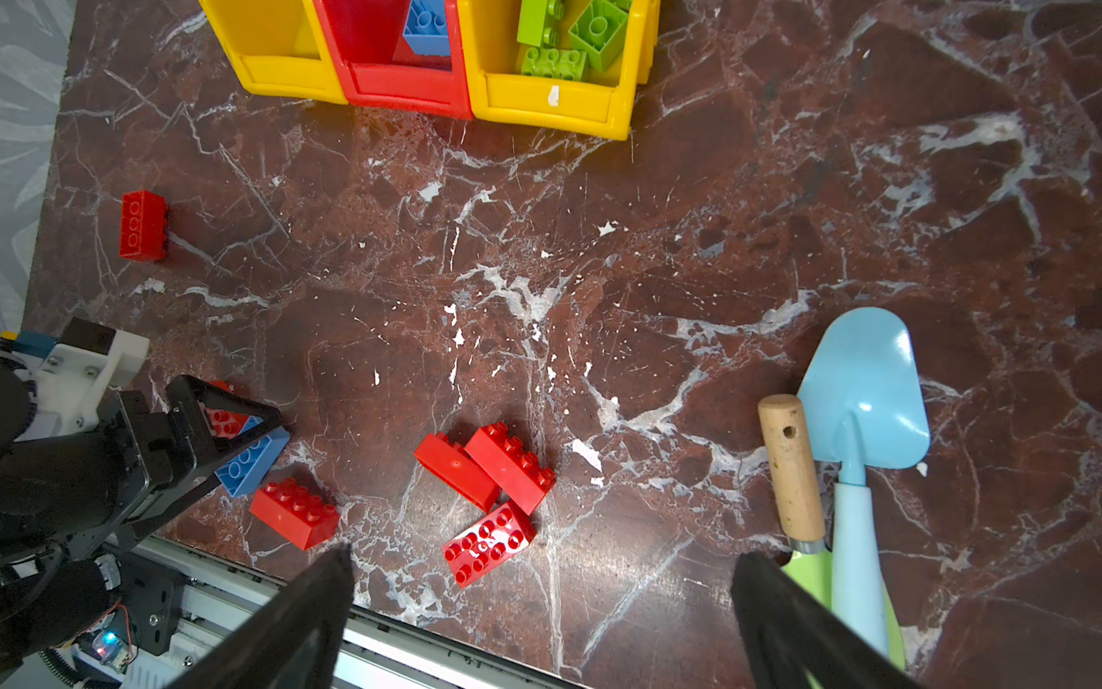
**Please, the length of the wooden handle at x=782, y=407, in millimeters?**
83 mm

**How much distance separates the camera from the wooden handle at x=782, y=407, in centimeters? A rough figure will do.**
22 cm

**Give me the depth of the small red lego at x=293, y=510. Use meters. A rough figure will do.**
0.32 m

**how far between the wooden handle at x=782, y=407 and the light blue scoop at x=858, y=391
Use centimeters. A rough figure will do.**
6 cm

